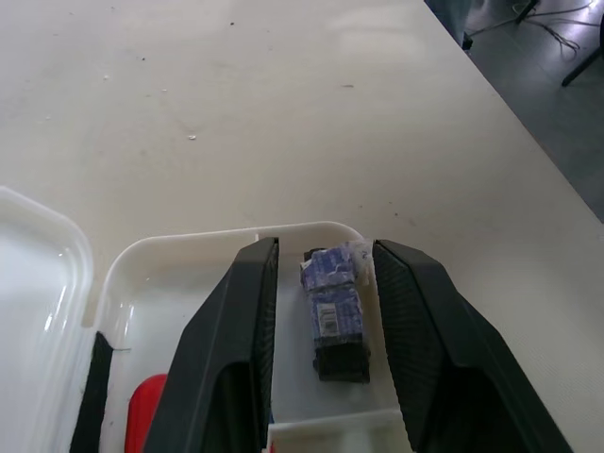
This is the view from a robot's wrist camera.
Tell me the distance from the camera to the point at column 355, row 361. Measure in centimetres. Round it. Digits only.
11

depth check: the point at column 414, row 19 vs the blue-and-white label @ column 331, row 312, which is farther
point at column 414, row 19

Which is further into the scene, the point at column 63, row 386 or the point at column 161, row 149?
point at column 161, row 149

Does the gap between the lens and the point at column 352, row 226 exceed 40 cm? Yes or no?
No.

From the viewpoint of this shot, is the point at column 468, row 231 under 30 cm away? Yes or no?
Yes.

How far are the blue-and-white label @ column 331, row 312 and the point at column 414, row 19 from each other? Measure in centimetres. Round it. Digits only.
25

